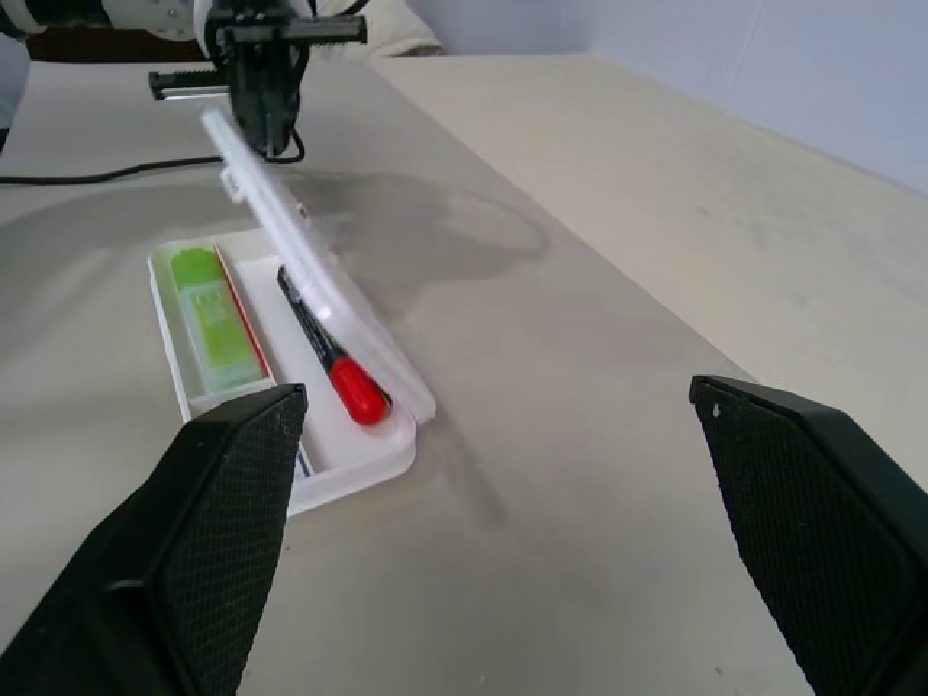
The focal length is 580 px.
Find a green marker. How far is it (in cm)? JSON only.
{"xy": [224, 348], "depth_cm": 25.3}
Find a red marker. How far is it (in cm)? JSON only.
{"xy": [358, 392], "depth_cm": 24.0}
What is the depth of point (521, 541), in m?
0.224
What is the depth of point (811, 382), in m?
0.325
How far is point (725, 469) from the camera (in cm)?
9.1
